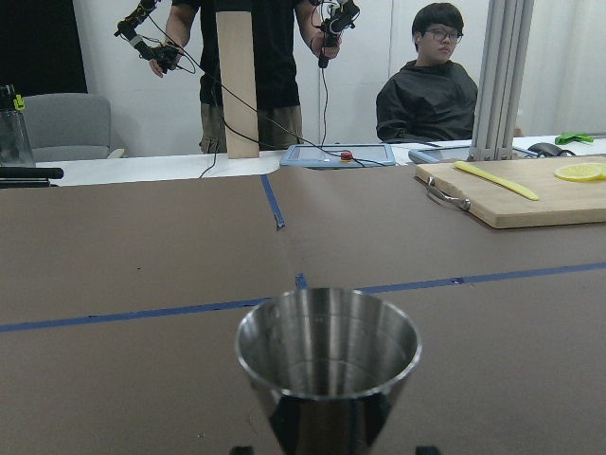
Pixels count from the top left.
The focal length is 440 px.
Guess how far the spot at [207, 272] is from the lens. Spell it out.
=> Forty-one centimetres
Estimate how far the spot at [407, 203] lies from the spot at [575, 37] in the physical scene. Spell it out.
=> Two hundred fifty-five centimetres
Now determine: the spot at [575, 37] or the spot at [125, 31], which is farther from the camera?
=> The spot at [575, 37]
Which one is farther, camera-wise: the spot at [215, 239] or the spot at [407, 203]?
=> The spot at [407, 203]
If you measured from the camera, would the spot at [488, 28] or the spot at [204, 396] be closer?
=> The spot at [204, 396]
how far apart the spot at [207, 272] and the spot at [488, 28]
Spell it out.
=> Fifty-nine centimetres
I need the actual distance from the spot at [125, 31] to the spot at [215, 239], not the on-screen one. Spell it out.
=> One hundred eleven centimetres
